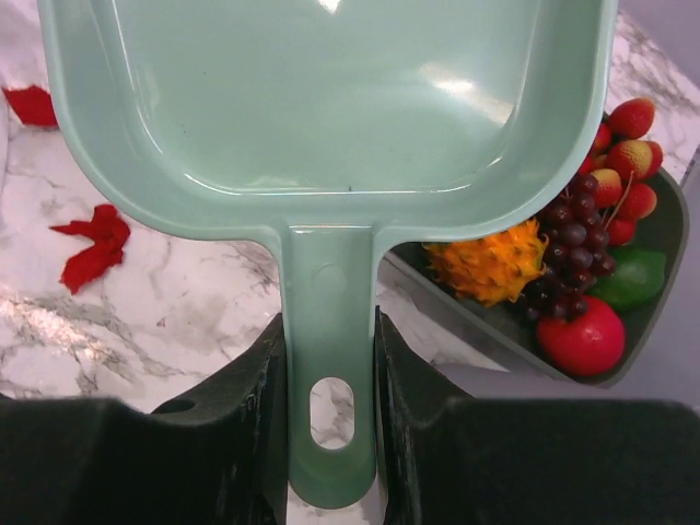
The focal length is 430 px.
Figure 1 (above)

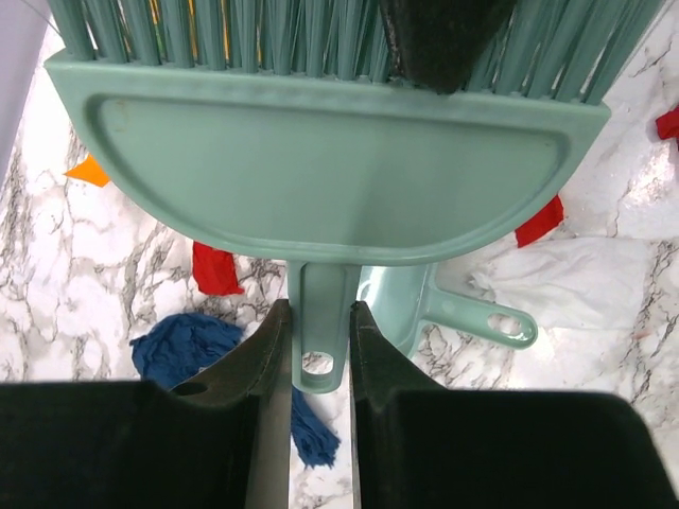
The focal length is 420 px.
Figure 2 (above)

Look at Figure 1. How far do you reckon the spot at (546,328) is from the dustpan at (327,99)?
0.371 meters
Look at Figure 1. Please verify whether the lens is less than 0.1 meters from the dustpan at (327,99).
nope
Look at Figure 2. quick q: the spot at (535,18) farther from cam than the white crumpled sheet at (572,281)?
nope
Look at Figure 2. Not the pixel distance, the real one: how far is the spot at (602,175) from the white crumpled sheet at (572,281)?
0.081 meters
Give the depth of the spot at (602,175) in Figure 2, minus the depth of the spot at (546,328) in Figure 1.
-0.123 meters
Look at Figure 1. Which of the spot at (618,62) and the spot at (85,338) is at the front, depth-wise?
the spot at (85,338)
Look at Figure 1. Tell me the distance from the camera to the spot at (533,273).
0.359 meters
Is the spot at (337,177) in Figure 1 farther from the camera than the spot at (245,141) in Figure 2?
yep
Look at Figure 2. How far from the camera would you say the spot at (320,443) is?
0.379 meters
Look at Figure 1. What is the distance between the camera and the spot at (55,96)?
0.104 meters
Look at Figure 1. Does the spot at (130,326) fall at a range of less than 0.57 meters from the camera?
yep
